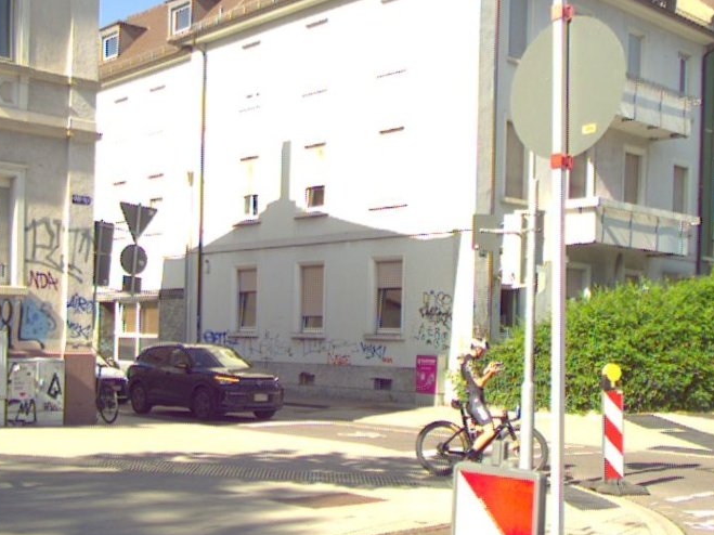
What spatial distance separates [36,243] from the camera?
59.6ft

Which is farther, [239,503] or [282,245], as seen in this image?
[282,245]

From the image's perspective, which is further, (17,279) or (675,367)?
(675,367)

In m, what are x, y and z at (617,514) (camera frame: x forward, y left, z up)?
(10.61, -2.46, -2.30)

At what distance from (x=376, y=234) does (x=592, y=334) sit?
687cm

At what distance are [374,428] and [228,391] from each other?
356 cm

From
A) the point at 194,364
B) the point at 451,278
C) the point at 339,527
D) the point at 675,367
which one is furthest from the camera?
the point at 451,278

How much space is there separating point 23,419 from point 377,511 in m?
9.37

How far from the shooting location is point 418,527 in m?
9.08

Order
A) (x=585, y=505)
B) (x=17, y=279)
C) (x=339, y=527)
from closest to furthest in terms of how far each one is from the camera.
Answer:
1. (x=339, y=527)
2. (x=585, y=505)
3. (x=17, y=279)

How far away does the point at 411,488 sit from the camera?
1162 cm

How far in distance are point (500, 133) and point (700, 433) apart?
1004 cm

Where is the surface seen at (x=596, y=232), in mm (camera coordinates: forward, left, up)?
(30069, -6286, 851)

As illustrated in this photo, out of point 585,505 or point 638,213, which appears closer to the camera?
point 585,505

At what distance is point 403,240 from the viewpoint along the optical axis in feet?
97.2

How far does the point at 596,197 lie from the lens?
2986 centimetres

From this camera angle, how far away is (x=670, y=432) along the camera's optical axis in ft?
70.7

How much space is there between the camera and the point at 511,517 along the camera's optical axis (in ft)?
32.9

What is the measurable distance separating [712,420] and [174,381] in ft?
37.5

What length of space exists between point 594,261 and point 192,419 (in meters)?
15.1

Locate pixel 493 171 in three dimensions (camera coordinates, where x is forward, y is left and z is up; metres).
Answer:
(28.23, -3.35, 2.29)

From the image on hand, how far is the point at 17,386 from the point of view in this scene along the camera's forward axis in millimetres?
17284

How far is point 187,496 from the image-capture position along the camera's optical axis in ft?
32.8
